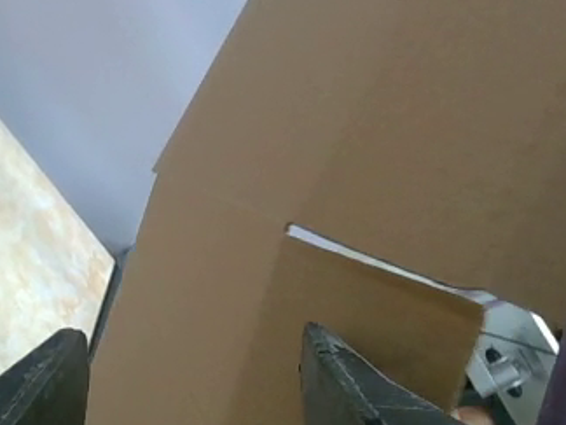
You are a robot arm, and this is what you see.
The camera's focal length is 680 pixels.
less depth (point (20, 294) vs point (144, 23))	Point (20, 294).
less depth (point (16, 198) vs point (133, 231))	Point (16, 198).
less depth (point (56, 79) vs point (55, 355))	Point (55, 355).
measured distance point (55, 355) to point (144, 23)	0.741 meters.
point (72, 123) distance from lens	0.835 meters.
